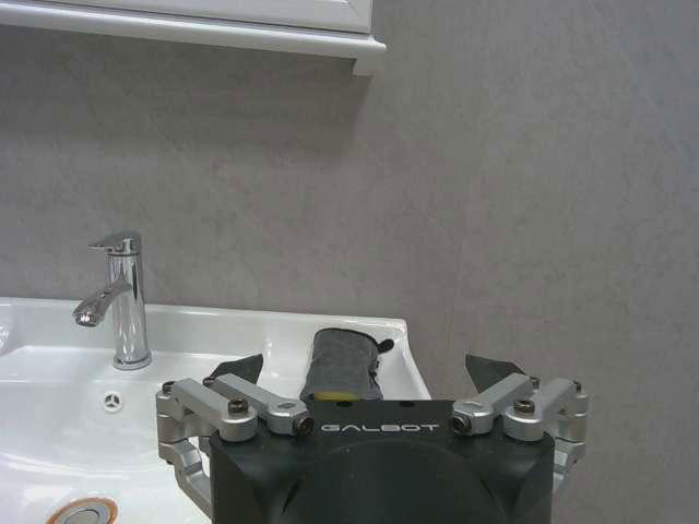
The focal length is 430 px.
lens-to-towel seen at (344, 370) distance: 21.3 inches
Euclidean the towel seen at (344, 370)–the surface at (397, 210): 10.4 inches
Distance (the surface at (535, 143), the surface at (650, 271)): 11.7 inches
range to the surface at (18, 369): 22.8 inches
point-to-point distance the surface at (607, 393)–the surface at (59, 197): 37.7 inches
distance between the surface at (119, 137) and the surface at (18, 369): 13.9 inches
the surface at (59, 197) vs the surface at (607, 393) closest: The surface at (59, 197)
